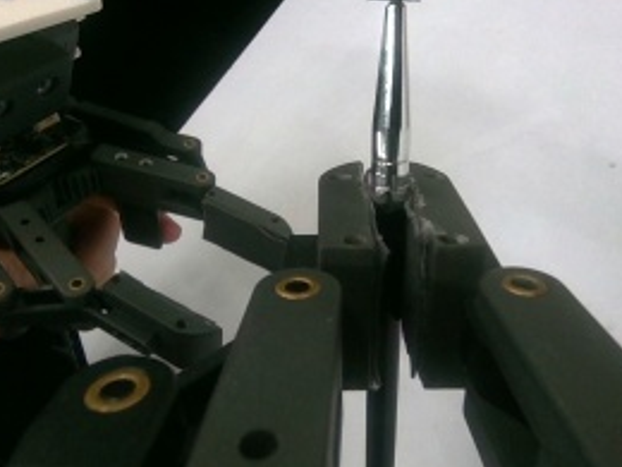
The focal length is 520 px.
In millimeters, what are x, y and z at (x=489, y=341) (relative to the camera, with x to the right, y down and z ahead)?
(26, 15, 73)

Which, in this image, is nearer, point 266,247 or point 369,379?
point 369,379

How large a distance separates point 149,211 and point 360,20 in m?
0.224

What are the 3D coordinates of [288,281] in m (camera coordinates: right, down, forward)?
(-0.003, 0.007, 0.080)

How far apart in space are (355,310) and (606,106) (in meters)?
0.173

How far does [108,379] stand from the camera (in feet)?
0.212

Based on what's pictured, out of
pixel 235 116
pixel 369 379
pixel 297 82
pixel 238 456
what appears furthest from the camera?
pixel 235 116

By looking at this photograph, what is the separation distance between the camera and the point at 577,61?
0.730 ft

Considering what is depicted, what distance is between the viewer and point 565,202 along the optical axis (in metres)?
0.193

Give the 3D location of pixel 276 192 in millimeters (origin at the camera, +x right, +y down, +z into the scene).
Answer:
(-21, -26, 331)

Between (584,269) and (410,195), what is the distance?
4.12 inches

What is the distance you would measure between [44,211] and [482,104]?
199 mm

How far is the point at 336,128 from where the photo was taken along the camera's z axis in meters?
0.325

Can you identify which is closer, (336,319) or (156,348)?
(336,319)

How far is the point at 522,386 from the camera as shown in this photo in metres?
0.062

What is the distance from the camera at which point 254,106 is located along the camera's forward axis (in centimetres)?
40.9

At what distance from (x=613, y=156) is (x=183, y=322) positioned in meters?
0.165

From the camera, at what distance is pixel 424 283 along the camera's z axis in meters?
0.086

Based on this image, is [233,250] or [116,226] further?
[116,226]

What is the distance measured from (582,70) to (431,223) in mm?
175

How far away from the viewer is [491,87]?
251 millimetres

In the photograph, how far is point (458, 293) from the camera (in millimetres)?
84

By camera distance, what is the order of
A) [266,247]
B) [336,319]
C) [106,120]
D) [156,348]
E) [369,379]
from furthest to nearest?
[106,120], [266,247], [156,348], [369,379], [336,319]
